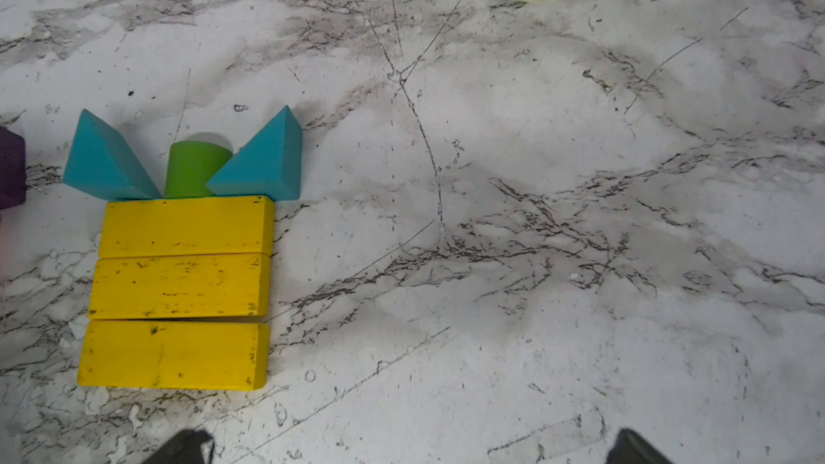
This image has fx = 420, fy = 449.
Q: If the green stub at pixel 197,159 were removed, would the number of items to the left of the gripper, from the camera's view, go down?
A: yes
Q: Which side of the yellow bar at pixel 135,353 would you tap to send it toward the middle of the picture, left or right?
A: left
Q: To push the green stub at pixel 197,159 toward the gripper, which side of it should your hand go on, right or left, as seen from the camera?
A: left
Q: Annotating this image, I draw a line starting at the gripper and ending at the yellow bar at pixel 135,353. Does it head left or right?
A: left
